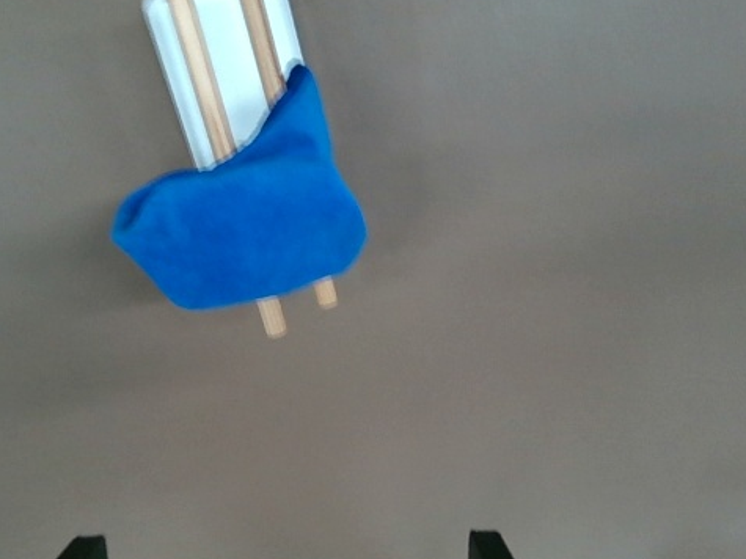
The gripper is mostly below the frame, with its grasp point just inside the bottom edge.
from the fingertips, is the towel at (244, 222) under 10 cm away
True or false?
Answer: false
